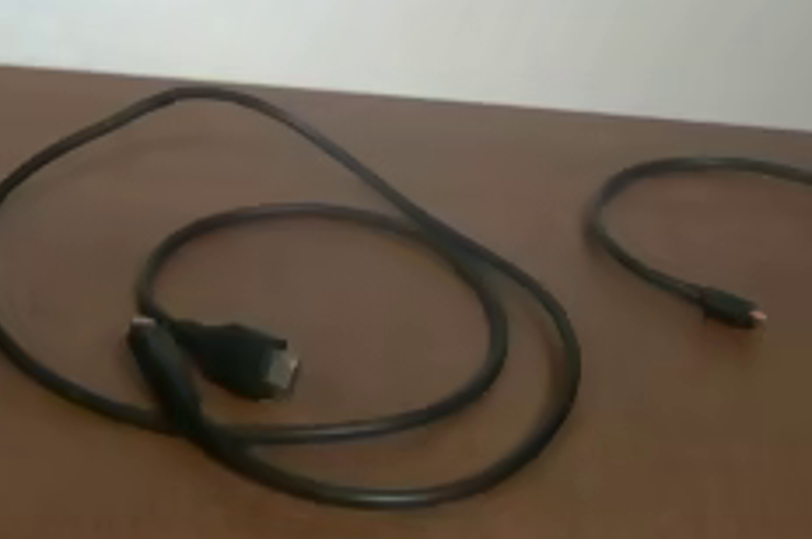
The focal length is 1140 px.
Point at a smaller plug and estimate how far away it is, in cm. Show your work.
Position in the image: (243, 358)
Endpoints: (176, 338), (296, 378)
Span in pixels = sqrt((296 - 176)^2 + (378 - 338)^2) = 126 px
True span ≈ 4.7 cm
Distance from the camera = focal length * true span / span in pixels = 1140 * 4.7 / 126 = 42.5 cm
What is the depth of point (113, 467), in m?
0.36
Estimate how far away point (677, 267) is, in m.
0.50
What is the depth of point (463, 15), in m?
0.60
